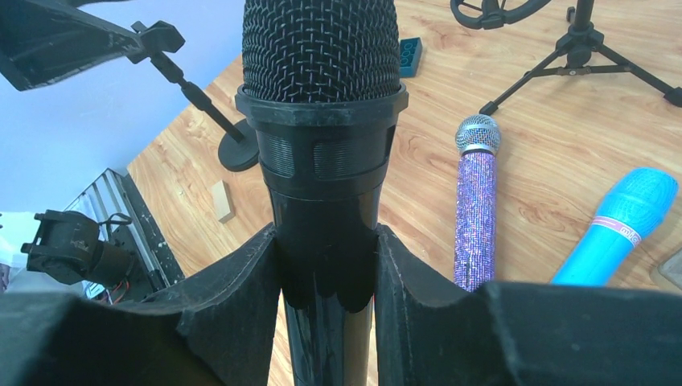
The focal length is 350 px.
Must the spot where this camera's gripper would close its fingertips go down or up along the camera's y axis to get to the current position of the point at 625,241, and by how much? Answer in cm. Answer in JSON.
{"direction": "down", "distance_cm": 2.5}

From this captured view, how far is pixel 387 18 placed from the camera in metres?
0.093

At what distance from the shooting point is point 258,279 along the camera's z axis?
101mm

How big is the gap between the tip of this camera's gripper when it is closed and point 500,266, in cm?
27.5

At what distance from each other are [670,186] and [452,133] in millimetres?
222

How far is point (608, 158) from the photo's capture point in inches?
14.22

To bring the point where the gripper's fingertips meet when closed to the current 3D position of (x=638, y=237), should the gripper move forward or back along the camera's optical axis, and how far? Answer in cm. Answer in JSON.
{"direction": "forward", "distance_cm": 14.3}

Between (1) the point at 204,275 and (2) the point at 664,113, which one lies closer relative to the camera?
(1) the point at 204,275

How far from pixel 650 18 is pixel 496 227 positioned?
32.7 cm

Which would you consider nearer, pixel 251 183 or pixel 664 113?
pixel 664 113

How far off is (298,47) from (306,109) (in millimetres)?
16

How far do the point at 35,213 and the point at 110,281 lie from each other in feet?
0.474

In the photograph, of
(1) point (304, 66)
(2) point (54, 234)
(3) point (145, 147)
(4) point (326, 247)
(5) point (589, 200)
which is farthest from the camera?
(3) point (145, 147)

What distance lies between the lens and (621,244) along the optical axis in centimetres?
29.3

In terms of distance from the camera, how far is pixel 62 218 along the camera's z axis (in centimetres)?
47.6

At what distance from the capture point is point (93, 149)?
2.419 ft

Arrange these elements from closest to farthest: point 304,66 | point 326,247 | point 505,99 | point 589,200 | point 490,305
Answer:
point 490,305, point 304,66, point 326,247, point 589,200, point 505,99

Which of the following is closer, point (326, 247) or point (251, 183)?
point (326, 247)

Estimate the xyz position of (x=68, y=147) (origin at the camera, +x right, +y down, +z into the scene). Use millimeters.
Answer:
(-557, -90, 708)

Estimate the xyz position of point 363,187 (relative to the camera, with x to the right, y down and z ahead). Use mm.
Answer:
(8, -1, 107)

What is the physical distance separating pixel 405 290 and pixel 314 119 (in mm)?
48

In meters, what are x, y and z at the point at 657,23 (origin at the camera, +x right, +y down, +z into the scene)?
(0.383, -0.200, 0.411)

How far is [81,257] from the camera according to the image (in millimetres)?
473

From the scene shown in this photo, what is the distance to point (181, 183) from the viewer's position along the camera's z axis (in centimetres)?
64.2

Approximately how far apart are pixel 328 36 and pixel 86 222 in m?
0.554

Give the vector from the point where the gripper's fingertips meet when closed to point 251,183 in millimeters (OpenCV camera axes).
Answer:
(-135, -30, 415)

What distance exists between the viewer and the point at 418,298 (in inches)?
2.65
